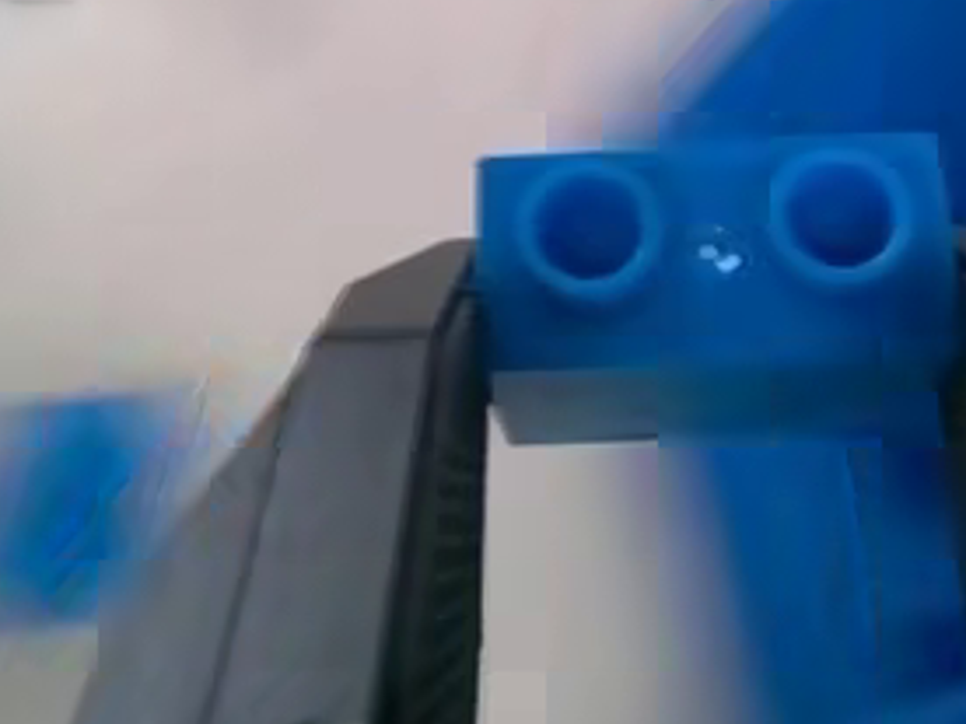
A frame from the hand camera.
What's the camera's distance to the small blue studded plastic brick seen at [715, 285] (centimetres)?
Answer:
9.2 cm.
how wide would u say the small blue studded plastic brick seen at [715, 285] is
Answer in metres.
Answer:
0.031 m.
